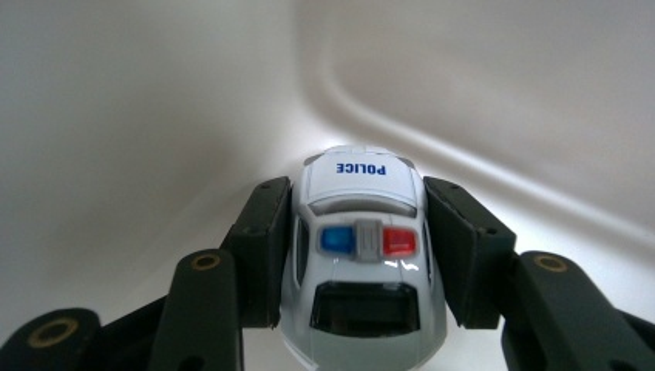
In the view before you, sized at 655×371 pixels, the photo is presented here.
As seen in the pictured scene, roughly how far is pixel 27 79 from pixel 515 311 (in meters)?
0.192

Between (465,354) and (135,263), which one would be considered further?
(135,263)

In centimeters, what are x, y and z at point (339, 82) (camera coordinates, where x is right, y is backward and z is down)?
(0.5, -12.9, -3.9)

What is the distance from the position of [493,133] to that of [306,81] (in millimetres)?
72

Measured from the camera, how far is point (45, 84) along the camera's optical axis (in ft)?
0.459

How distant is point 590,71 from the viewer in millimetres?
119

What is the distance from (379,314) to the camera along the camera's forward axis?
7.5 cm

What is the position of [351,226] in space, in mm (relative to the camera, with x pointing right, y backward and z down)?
(6, -78, 10)

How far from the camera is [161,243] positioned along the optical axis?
0.135m

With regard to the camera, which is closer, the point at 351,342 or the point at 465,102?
the point at 351,342

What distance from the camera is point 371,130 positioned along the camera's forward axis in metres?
0.126

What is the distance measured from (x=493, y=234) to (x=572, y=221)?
6.7 cm

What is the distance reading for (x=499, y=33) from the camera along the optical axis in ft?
0.400

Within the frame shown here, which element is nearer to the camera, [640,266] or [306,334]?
[306,334]

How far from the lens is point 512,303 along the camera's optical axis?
2.70 inches

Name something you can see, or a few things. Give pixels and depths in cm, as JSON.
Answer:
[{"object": "toy police car", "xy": [360, 255], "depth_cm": 7.5}]

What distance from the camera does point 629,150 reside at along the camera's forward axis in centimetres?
11.6

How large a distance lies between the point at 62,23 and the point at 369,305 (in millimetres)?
167
